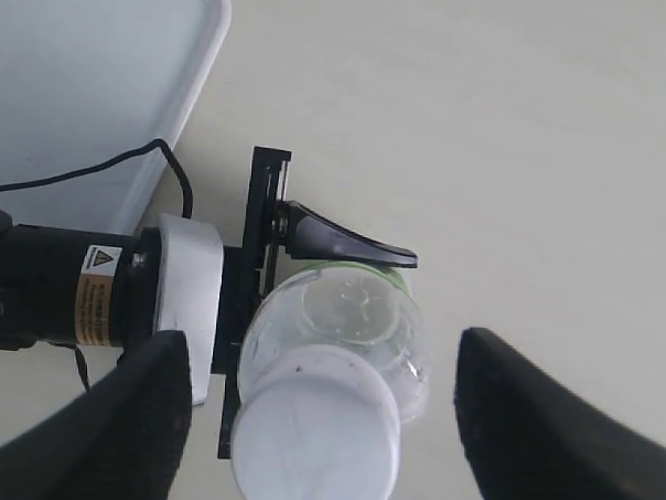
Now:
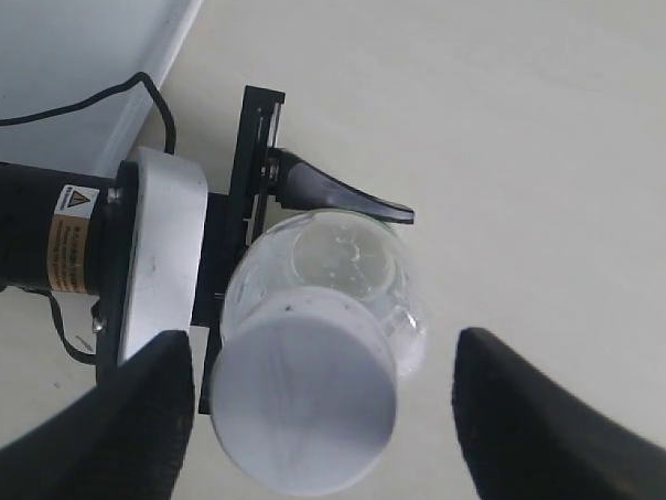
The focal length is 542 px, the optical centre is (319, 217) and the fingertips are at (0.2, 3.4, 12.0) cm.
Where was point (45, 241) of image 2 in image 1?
[73, 298]
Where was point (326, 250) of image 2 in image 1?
[333, 305]
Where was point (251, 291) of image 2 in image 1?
[266, 347]
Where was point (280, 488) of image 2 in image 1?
out of view
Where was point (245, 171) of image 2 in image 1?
[256, 224]
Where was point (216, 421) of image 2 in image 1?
[236, 470]
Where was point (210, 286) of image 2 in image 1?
[227, 334]
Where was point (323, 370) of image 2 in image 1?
[330, 426]
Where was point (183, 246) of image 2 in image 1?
[202, 303]
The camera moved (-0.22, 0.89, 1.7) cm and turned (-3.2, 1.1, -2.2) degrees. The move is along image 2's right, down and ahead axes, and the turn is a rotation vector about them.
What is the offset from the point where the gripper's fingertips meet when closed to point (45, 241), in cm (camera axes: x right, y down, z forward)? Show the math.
In image 1: (73, 298)
Lens distortion: small
Without the rotation = (73, 298) rotated by (3.2, -1.1, 2.2) degrees = (60, 258)
Shift in y = 258 - 241 = 17 px
Pixels from centre = 258 - 217 = 41 px
Depth = (focal length * move down - pixels from centre * move ahead) / shift = (542 * 0.89 - 41 * 1.7) / 17 = (482.38 - 69.7) / 17 = 412.68 / 17 = 24.3 cm
Right of the camera: about -12.1 cm
Down from the camera: about 1.0 cm
From the fingertips = (right, down, depth) - fingertips = (-12.1, 1.0, 24.3) - (0.2, 3.4, 12.0) = (-12.3, -2.4, 12.3) cm
Between the fingers? no
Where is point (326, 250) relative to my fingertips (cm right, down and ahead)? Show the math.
In image 1: (333, 305)
Lens distortion: small
Without the rotation = (333, 305) rotated by (3.2, -1.1, 2.2) degrees = (320, 274)
Shift in y = 274 - 250 = 24 px
Pixels from centre = 274 - 217 = 57 px
Depth = (focal length * move down - pixels from centre * move ahead) / shift = (542 * 0.89 - 57 * 1.7) / 24 = (482.38 - 96.9) / 24 = 385.48 / 24 = 16.1 cm
Right of the camera = (x - centre x) * depth / focal length = (326 - 319) * 16.1 / 542 = 0.2 cm
Down from the camera = (y - centre y) * depth / focal length = (250 - 217) * 16.1 / 542 = 1.0 cm
From the fingertips = (right, down, depth) - fingertips = (0.2, 1.0, 16.1) - (0.2, 3.4, 12.0) = (0.0, -2.4, 4.1) cm
Between the fingers? no
